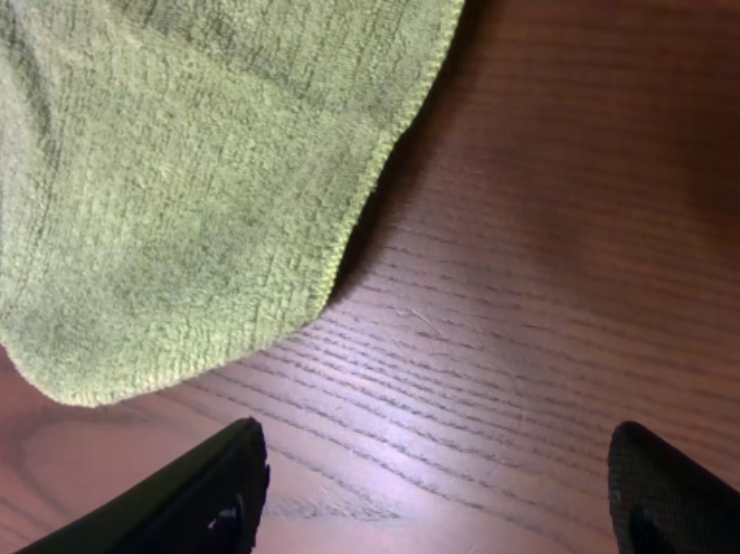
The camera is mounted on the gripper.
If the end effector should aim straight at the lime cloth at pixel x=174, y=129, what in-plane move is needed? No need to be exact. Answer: left 9 centimeters / up 4 centimeters
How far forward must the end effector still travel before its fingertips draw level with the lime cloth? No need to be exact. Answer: 11 centimeters
